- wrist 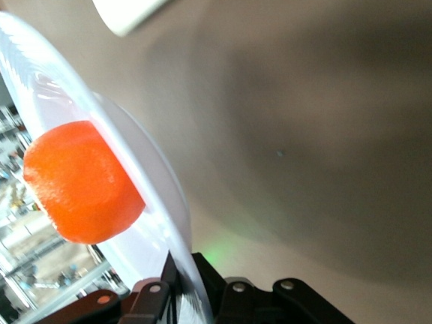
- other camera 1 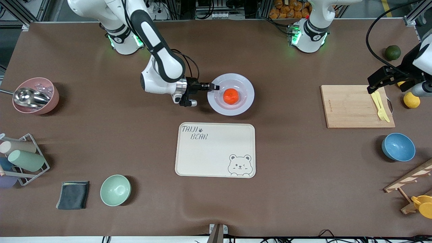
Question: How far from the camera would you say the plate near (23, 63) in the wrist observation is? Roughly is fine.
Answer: 6 in.

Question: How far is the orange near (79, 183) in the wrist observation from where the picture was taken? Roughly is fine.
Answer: 5 in.

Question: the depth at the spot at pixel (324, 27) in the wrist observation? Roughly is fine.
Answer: 6 in.

